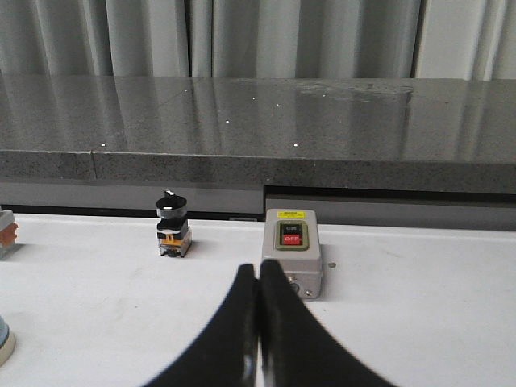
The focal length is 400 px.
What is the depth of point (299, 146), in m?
0.53
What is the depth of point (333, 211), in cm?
52.5
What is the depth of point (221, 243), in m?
0.49
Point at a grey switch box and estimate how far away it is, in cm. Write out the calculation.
Position in the image: (291, 237)
Endpoints: (262, 253), (320, 253)
Apparent span = 320 - 262 = 58 px
True span: about 5.5 cm
Distance = focal length * true span / apparent span = 400 * 5.5 / 58 = 37.9 cm
